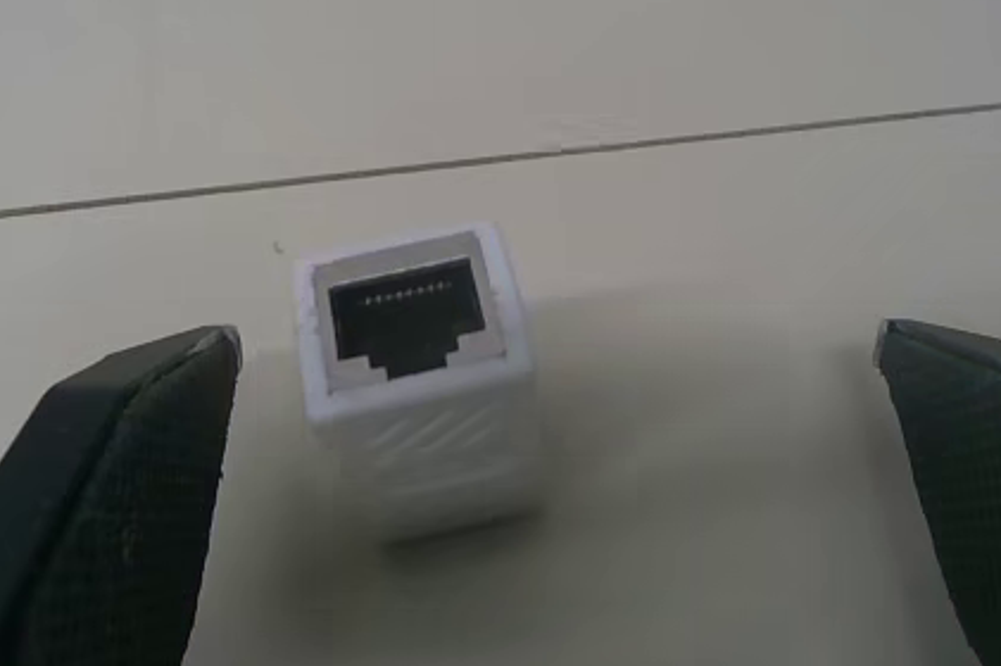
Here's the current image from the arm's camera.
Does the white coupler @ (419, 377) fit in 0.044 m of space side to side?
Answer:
Yes.
